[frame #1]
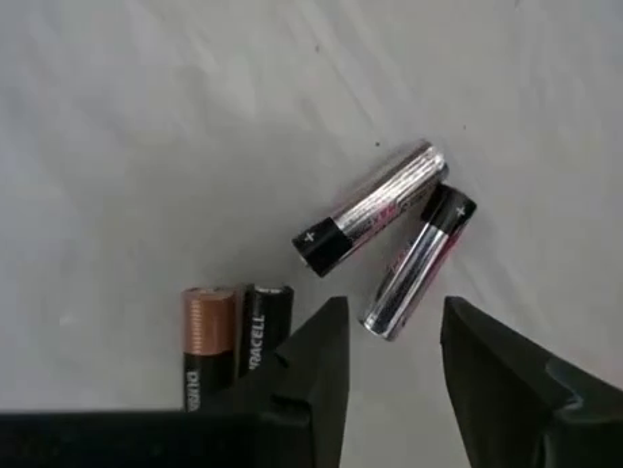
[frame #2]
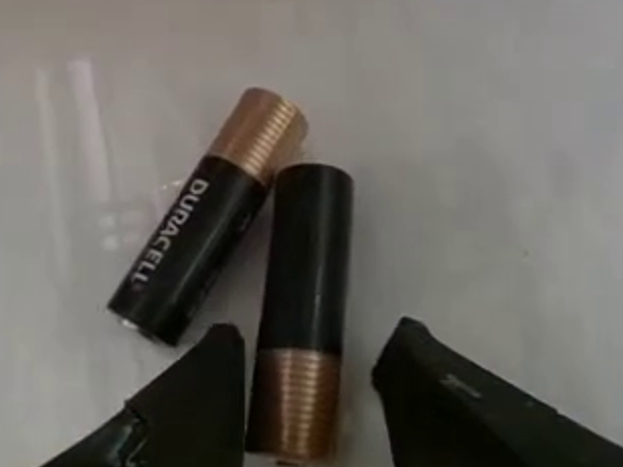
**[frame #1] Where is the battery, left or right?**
right

